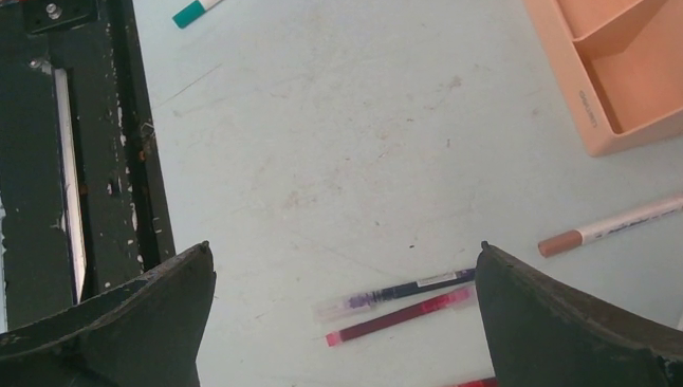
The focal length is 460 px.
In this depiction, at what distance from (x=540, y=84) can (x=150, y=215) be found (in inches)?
13.91

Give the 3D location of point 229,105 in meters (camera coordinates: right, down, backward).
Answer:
(-0.100, -0.079, -0.412)

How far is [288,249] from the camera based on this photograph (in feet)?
1.215

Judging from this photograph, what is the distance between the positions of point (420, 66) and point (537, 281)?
0.323 m

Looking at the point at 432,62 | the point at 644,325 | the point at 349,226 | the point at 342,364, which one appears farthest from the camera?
the point at 432,62

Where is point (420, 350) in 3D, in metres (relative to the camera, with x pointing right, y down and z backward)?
(0.059, 0.118, -0.338)

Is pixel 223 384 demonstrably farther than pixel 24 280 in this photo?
No

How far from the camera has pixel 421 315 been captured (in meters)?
0.341

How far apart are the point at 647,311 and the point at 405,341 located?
0.179 m

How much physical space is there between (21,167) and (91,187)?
0.071 meters

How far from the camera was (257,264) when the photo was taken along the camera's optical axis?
14.55 inches

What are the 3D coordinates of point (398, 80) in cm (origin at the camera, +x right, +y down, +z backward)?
(4.9, -9.8, -40.0)

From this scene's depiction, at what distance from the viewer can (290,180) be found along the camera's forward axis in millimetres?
386

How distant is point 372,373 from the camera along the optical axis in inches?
13.29

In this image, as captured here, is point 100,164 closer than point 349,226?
No

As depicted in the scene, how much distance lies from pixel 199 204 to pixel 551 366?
340mm

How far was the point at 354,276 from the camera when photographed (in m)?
0.359

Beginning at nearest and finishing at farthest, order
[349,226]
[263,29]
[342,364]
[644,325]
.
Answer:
1. [644,325]
2. [342,364]
3. [349,226]
4. [263,29]

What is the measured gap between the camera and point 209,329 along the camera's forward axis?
36.0cm

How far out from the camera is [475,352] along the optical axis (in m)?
0.333

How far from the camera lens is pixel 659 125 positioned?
12.50 inches

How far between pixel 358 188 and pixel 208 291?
24.3 centimetres

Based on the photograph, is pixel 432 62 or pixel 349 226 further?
pixel 432 62
